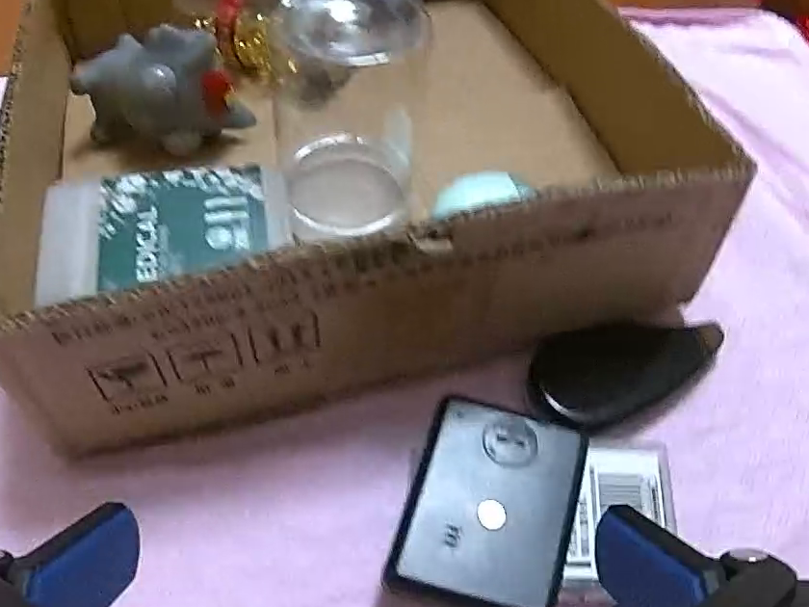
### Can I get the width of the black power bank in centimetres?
Roughly 4.9 centimeters.

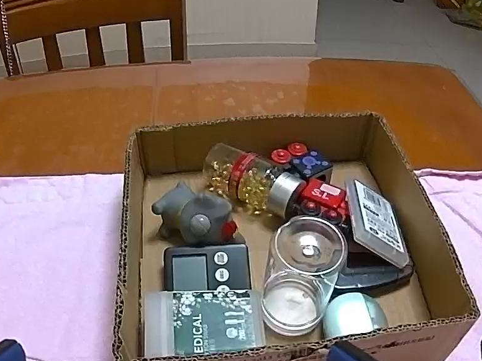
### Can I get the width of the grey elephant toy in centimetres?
Roughly 4.2 centimeters.

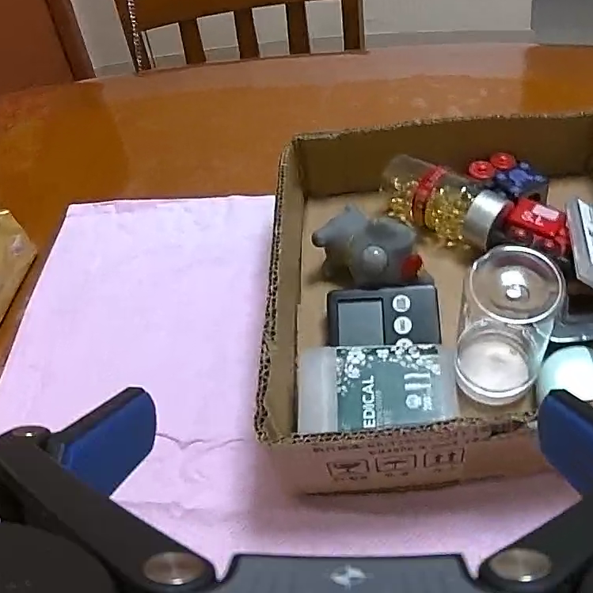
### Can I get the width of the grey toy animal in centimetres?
Roughly 4.3 centimeters.

